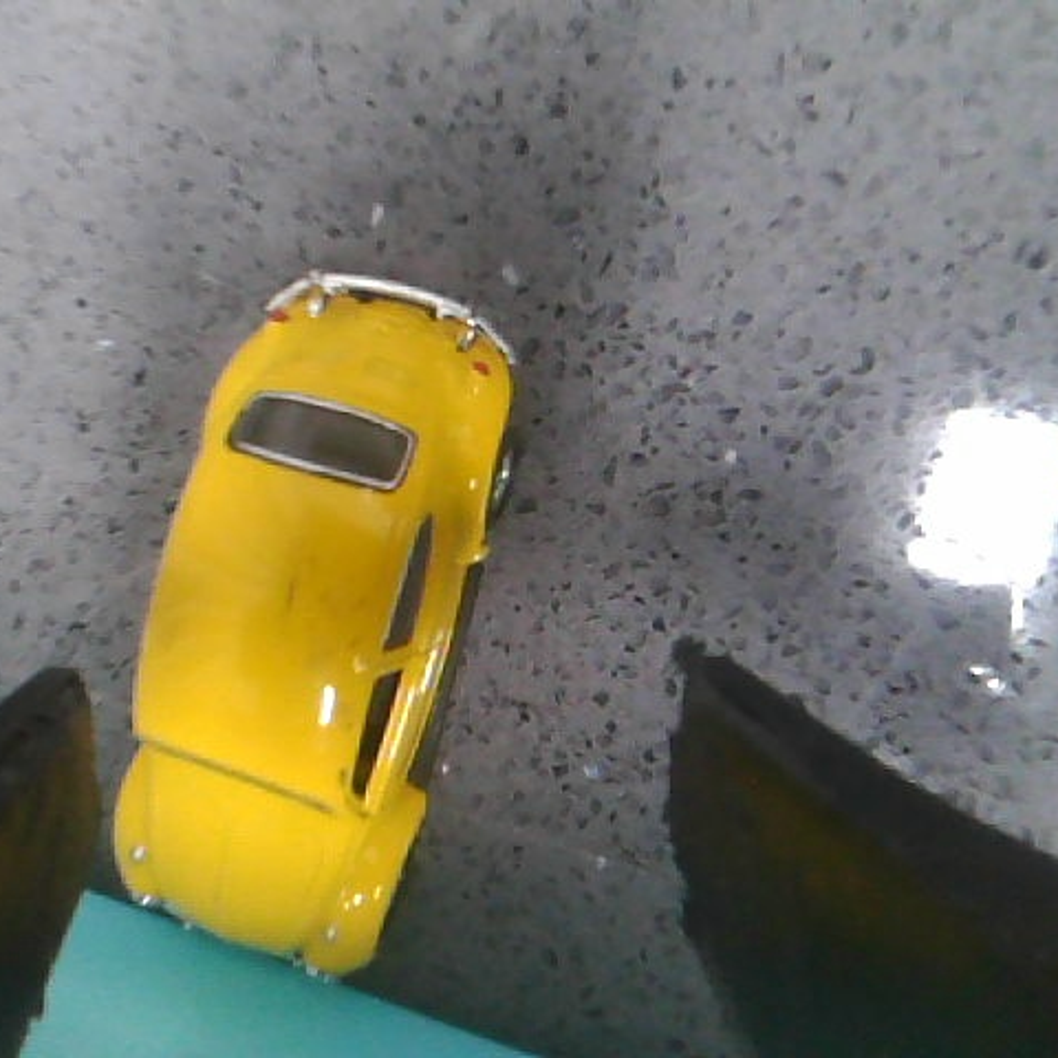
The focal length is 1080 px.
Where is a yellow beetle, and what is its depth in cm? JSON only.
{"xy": [355, 461], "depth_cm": 14.4}
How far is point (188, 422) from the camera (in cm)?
18.7
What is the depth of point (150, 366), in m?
0.19
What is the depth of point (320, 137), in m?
0.18
